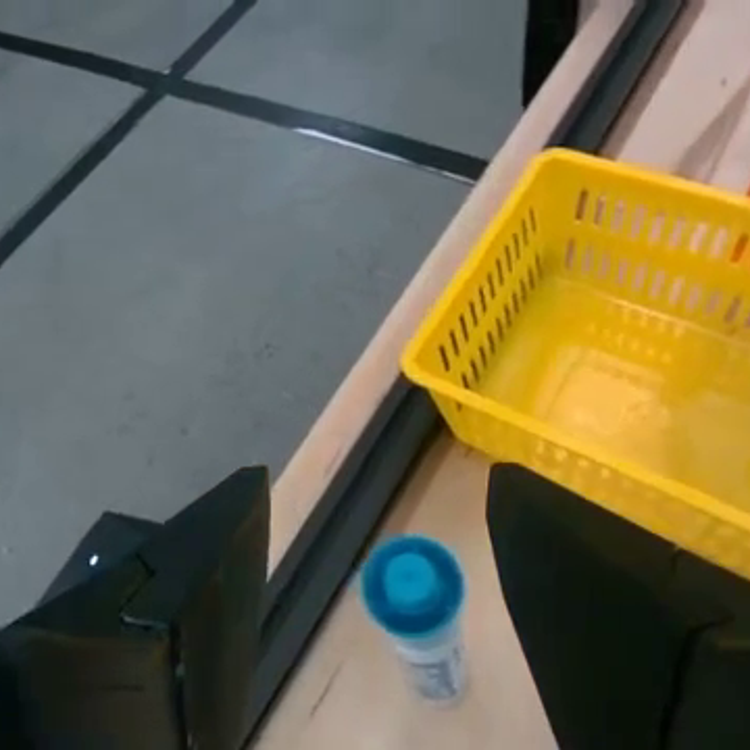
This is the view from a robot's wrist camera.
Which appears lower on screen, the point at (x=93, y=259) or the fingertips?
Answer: The fingertips are lower in the 2D image.
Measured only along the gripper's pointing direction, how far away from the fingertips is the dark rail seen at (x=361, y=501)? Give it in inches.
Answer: 4.3in.
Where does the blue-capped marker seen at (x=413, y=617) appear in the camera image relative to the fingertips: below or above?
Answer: The blue-capped marker seen at (x=413, y=617) appears below the fingertips in the camera image.
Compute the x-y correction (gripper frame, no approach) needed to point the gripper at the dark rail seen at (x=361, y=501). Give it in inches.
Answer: The gripper should go 0.1in to the right and 2.5in down.
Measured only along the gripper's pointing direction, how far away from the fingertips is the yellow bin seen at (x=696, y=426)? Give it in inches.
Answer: 4.9in.
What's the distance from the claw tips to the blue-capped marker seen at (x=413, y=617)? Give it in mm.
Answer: I estimate 26mm.
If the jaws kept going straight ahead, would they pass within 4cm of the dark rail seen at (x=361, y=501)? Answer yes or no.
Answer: No.
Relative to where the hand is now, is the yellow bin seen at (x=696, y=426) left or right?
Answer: It's right for the yellow bin seen at (x=696, y=426).
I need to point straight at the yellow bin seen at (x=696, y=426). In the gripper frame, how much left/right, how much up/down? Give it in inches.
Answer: Go 4.9in to the right and 1.6in down.
